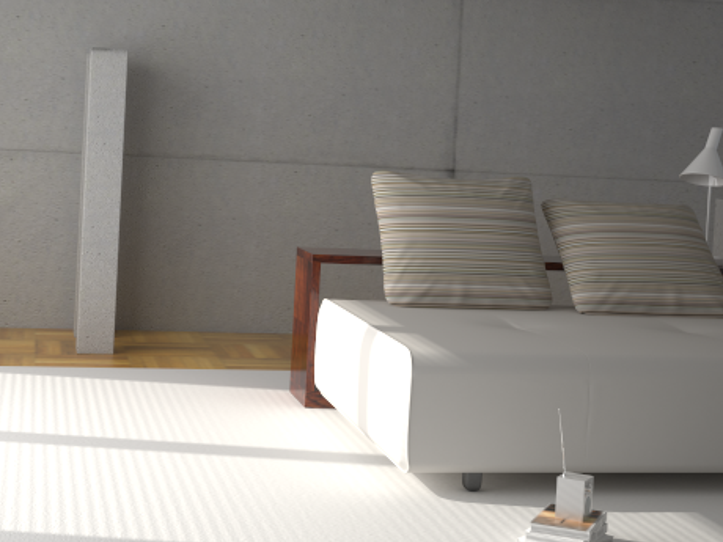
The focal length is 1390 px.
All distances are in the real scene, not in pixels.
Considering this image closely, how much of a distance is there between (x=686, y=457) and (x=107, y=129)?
150 inches

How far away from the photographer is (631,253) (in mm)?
6467

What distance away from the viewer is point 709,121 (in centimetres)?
943

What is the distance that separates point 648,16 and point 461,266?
3.71 m

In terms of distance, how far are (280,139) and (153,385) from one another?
7.94ft

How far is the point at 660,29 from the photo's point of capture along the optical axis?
928 cm

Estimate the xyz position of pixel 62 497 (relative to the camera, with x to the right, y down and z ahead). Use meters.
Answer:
(-1.01, 0.76, 4.73)

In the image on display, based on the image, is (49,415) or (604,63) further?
(604,63)

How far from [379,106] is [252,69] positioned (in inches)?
33.7

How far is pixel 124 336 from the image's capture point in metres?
8.39

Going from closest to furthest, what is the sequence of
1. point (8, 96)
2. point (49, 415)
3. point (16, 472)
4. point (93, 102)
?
1. point (16, 472)
2. point (49, 415)
3. point (93, 102)
4. point (8, 96)

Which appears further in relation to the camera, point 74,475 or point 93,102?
point 93,102

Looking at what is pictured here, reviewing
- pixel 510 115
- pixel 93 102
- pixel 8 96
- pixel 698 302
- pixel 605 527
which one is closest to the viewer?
pixel 605 527

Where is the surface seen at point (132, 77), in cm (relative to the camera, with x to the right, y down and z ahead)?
(-142, -120, 852)

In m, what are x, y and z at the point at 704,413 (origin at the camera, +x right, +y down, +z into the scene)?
(1.27, 0.52, 5.21)

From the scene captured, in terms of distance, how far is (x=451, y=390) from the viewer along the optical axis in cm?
497

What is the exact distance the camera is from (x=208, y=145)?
28.4 feet

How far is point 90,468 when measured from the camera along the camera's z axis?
16.9 feet

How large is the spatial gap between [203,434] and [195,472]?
25.5 inches

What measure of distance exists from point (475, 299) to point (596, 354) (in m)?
1.20

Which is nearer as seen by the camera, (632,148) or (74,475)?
(74,475)

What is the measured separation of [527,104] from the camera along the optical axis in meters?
9.12

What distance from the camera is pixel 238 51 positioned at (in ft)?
28.4
